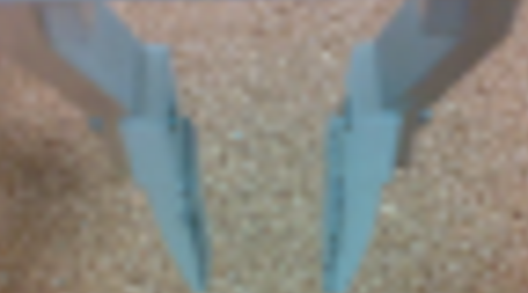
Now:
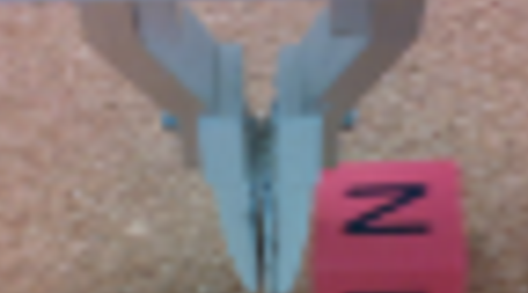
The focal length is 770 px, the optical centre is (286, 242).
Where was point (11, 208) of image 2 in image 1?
[277, 186]
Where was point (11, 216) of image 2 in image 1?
[278, 192]
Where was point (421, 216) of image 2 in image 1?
out of view
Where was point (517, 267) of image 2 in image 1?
out of view
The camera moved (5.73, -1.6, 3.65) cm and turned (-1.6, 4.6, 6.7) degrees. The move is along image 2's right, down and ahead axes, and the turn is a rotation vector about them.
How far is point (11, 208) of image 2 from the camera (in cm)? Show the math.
In image 1: (277, 186)
Lens distortion: small
With the camera's turn undone = (277, 186) rotated by (1.6, -4.6, -6.7) degrees = (207, 169)
Parallax in x = 207 - 11 = 196 px
Pixels from centre = 207 - 286 = -79 px
Depth = (focal length · move right - pixels from centre · move ahead) / parallax = (770 · 5.73 - (-79) · 3.65) / 196 = (4412.1 - (-288.35)) / 196 = 4700.45 / 196 = 24.0 cm
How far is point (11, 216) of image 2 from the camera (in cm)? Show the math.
In image 1: (278, 192)
Lens distortion: small
With the camera's turn undone = (278, 192) rotated by (1.6, -4.6, -6.7) degrees = (209, 175)
Parallax in x = 209 - 11 = 198 px
Pixels from centre = 209 - 286 = -77 px
Depth = (focal length · move right - pixels from centre · move ahead) / parallax = (770 · 5.73 - (-77) · 3.65) / 198 = (4412.1 - (-281.05)) / 198 = 4693.15 / 198 = 23.7 cm
